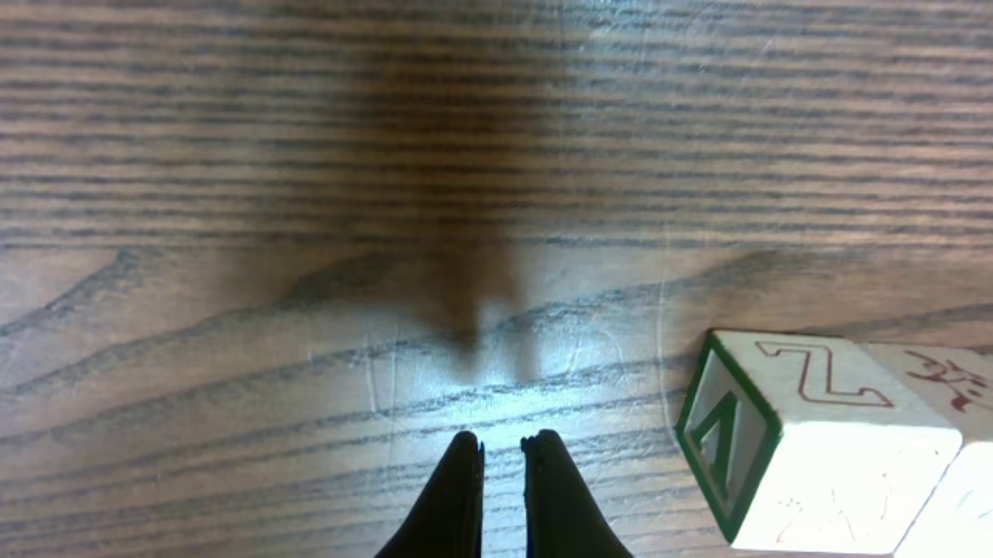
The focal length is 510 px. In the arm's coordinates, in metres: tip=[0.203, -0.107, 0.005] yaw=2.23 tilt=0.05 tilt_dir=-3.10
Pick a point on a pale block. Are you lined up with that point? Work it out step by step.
Pale block: pixel (823, 448)
Going straight down, the gripper lands at: (491, 399)
Error right in the image ~ 0.053 m
Error up in the image ~ 0.012 m (measured in the arm's xy plane; from this camera angle, the point appears below the landing spot)
Image right, in the arm's axes = (cos(yaw), sin(yaw)) = (cos(2.23), sin(2.23)) = (-0.612, 0.790)
Image up, in the arm's axes = (-sin(yaw), cos(yaw)) = (-0.790, -0.612)
Move = error right * image right + error up * image up = 0.053 * (-0.612, 0.790) + 0.012 * (-0.790, -0.612) = (-0.042, 0.035) m
Goal = tip + move = (0.203, -0.107) + (-0.042, 0.035) = (0.161, -0.072) m
Distance to move = sqrt((-0.042)**2 + 0.035**2) = 0.055 m
Lined up (within 0.02 m)? 0.055 >= 0.02, so no
